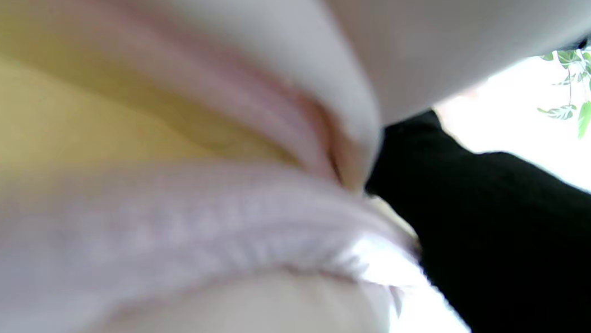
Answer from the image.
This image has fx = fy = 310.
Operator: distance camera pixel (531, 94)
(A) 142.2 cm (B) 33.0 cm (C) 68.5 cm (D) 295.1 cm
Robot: C
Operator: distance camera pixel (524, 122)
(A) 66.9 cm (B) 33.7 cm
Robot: A
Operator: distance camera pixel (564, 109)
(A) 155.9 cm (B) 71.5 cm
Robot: B
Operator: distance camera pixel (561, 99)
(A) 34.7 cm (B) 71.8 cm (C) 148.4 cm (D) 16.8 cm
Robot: B
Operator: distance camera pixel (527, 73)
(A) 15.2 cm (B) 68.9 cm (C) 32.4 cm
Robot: B
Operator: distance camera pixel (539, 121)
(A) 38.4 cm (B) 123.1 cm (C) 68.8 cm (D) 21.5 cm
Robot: C
